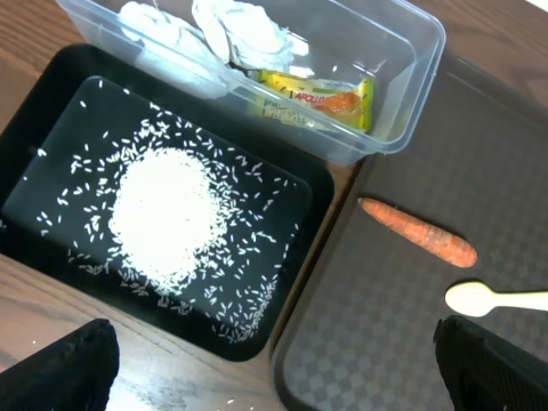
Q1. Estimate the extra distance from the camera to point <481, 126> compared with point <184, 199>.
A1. 6.9 centimetres

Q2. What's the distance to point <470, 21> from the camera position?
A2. 44.0 centimetres

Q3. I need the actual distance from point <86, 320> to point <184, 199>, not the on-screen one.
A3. 13.7 centimetres

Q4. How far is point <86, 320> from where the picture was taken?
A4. 32.6 centimetres

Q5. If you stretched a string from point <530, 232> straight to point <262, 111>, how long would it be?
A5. 32.6 centimetres

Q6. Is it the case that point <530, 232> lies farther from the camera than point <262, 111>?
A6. Yes

